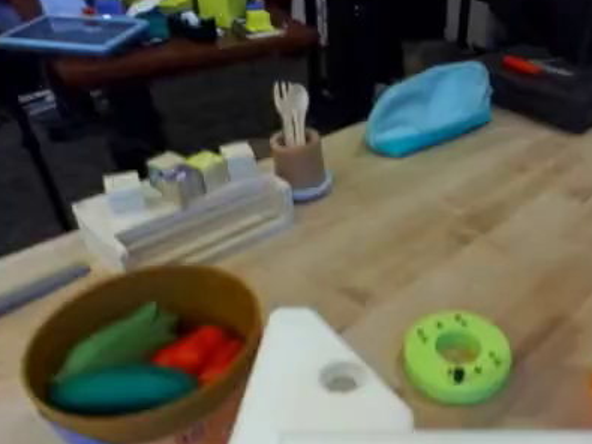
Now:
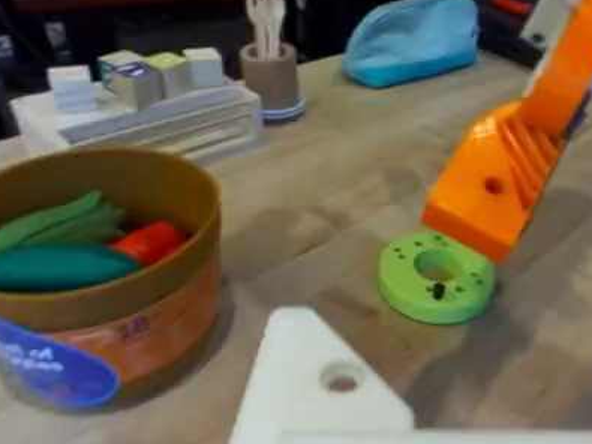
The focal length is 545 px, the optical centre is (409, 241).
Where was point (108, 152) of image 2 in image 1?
[162, 267]
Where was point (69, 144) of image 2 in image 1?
[124, 249]
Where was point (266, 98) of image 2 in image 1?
[295, 184]
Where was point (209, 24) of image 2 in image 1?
[235, 66]
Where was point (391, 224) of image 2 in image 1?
[414, 303]
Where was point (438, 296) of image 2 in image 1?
[458, 378]
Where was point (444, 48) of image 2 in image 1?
[459, 113]
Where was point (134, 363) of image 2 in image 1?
out of view
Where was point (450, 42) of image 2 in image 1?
[464, 107]
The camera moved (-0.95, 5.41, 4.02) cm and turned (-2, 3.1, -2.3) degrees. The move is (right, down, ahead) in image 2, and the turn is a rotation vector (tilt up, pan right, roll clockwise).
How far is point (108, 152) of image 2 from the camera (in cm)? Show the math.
In image 1: (162, 267)
Lens distortion: small
With the camera's turn undone = (162, 267) rotated by (2, -3.1, 2.3) degrees = (125, 238)
Parallax in y = 238 - 152 = 86 px
Pixels from centre = 238 - 241 = -3 px
Depth = (focal length · move down - pixels from centre · move ahead) / parallax = (545 · 5.41 - (-3) · 4.02) / 86 = (2948.45 - (-12.06)) / 86 = 2960.51 / 86 = 34.4 cm
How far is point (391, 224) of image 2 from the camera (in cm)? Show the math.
In image 1: (414, 303)
Lens distortion: small
With the camera's turn undone = (414, 303) rotated by (2, -3.1, 2.3) degrees = (382, 283)
Parallax in y = 283 - 224 = 59 px
Pixels from centre = 283 - 241 = 42 px
Depth = (focal length · move down - pixels from centre · move ahead) / parallax = (545 · 5.41 - 42 · 4.02) / 59 = (2948.45 - 168.84) / 59 = 2779.61 / 59 = 47.1 cm
